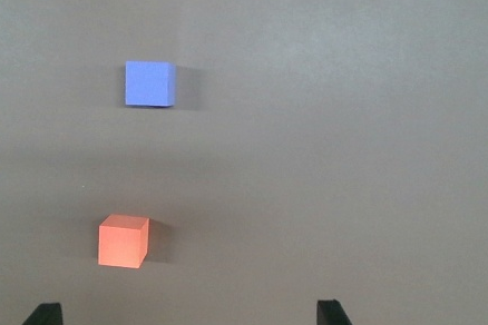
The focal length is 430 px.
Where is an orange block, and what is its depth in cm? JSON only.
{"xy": [123, 245], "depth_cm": 63.5}
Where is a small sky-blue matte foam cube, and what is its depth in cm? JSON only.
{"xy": [150, 80], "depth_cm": 59.4}
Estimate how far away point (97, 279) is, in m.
0.710
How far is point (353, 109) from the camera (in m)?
0.637
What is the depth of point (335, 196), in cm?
65.9
